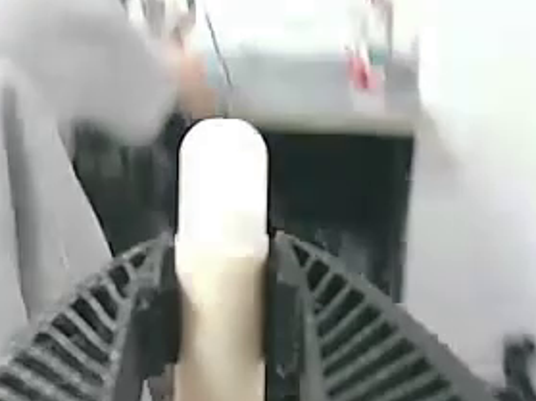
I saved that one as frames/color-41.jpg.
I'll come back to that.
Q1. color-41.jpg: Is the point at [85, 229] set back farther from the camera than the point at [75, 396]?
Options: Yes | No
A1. Yes

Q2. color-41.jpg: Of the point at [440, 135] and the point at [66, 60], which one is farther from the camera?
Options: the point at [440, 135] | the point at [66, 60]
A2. the point at [440, 135]

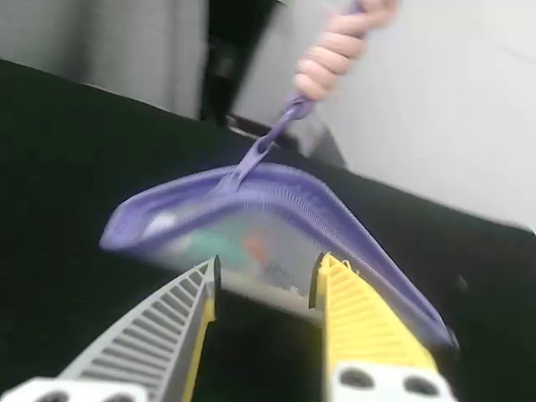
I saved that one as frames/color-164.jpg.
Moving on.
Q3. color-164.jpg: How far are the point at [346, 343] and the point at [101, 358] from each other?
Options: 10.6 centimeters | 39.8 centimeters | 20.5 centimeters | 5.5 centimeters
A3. 5.5 centimeters

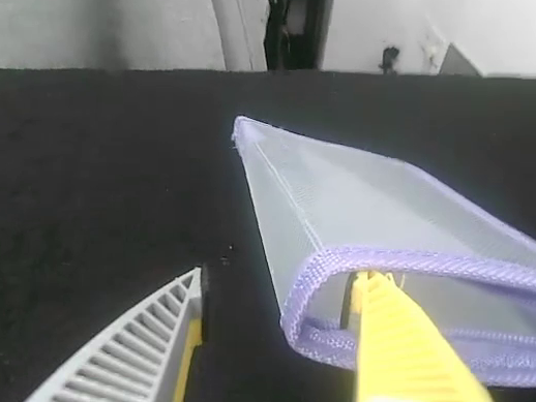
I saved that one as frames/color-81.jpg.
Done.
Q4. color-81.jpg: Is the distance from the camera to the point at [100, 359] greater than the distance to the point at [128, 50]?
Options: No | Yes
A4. No

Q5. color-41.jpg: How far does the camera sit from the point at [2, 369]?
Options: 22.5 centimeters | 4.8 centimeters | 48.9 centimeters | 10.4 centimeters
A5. 10.4 centimeters

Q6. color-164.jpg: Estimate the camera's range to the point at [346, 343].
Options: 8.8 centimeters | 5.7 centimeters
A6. 8.8 centimeters

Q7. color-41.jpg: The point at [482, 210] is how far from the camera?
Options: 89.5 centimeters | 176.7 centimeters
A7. 176.7 centimeters

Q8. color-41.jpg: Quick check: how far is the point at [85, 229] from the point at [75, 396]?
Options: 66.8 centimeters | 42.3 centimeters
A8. 66.8 centimeters

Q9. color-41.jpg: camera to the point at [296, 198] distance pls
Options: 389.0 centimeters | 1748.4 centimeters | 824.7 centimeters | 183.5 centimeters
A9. 183.5 centimeters

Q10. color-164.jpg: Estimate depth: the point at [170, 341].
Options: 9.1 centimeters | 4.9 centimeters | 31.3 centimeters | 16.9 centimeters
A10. 9.1 centimeters

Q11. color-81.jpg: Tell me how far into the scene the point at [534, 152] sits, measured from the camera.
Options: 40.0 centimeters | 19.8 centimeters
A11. 40.0 centimeters

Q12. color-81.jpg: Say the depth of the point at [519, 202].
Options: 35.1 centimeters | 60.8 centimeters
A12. 35.1 centimeters

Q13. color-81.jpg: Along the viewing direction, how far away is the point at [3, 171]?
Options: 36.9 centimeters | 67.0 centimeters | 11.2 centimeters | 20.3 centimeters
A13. 36.9 centimeters

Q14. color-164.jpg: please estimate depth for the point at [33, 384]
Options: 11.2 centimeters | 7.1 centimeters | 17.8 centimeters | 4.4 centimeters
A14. 7.1 centimeters

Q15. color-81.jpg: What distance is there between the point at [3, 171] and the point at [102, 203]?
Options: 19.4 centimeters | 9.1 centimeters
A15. 9.1 centimeters

